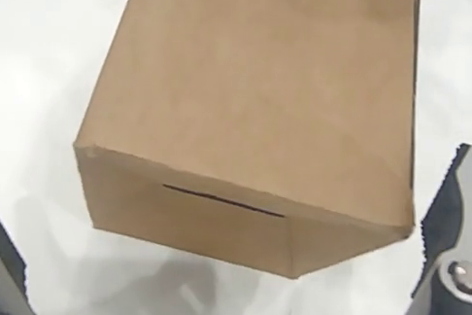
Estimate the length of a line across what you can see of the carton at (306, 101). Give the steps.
Actual span ≈ 8.1 cm
Edges: (115, 35), (414, 139)
Span in the image = √((414 − 115)² + (139 − 35)²) = 317 px
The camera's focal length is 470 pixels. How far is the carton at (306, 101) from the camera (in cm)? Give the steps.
Distance = focal length × actual span / span in the image = 470 × 8.1 / 317 = 12.0 cm
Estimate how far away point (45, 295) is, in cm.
15.9
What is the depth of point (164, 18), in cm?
12.1
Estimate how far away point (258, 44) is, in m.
0.123
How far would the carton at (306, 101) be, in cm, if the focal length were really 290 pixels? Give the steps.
Distance = focal length × actual span / span in the image = 290 × 8.1 / 317 = 7.4 cm
